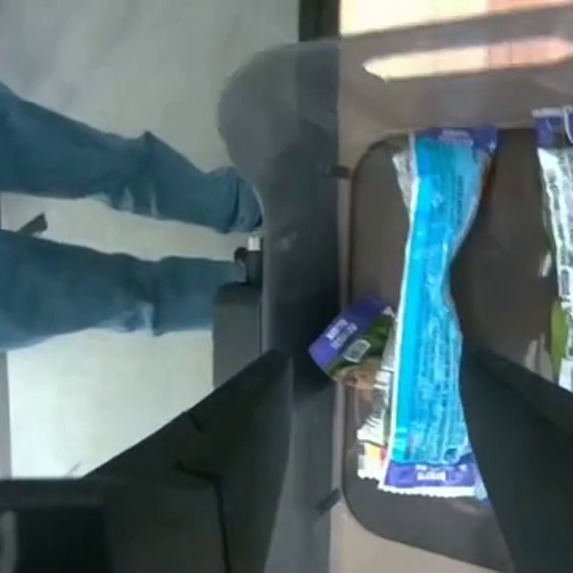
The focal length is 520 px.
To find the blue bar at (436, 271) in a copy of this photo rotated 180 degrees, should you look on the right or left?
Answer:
Left.
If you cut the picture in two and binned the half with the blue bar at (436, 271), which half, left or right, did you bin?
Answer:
Right.
